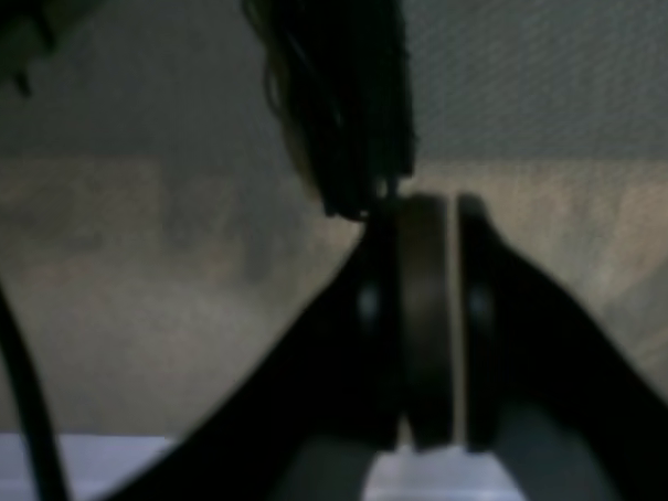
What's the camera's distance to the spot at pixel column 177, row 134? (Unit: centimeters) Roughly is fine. 68
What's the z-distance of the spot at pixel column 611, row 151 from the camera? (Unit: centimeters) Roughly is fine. 60
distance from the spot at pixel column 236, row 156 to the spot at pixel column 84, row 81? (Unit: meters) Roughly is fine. 0.15
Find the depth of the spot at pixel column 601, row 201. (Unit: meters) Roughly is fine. 0.64
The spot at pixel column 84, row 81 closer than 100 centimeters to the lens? yes
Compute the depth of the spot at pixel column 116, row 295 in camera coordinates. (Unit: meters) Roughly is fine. 0.86
